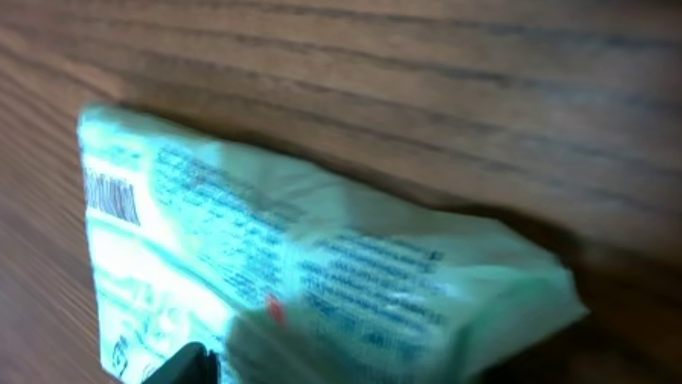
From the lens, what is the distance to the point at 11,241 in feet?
0.683

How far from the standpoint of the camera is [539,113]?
0.078 metres

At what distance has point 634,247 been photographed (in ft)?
0.245

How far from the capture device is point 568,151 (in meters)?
0.077

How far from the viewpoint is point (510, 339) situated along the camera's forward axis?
0.245 feet

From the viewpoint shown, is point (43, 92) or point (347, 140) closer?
point (347, 140)

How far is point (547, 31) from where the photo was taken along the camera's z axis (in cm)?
7.4

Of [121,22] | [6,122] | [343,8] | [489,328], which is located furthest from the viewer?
[6,122]

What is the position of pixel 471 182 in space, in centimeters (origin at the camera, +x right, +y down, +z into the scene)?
(2.3, -0.2, 8.7)

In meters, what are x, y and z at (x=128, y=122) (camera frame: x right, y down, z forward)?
(-0.054, -0.018, 0.127)

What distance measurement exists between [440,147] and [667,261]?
0.039 m

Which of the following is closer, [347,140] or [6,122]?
[347,140]

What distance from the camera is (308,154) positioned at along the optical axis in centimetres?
10.6

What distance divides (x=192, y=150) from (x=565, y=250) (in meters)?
0.077

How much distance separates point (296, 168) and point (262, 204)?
0.042 ft

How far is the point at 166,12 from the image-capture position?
12.1cm

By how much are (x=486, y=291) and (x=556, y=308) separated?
14 millimetres

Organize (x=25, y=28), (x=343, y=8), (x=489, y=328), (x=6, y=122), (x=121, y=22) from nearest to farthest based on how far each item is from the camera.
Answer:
(x=489, y=328) < (x=343, y=8) < (x=121, y=22) < (x=25, y=28) < (x=6, y=122)

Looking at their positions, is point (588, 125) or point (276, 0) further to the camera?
point (276, 0)

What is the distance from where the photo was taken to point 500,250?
0.079 meters

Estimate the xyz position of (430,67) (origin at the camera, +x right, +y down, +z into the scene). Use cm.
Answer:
(1.6, -2.2, 8.6)

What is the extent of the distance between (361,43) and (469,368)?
6.0 cm

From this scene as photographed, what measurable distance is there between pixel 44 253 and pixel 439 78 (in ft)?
0.576
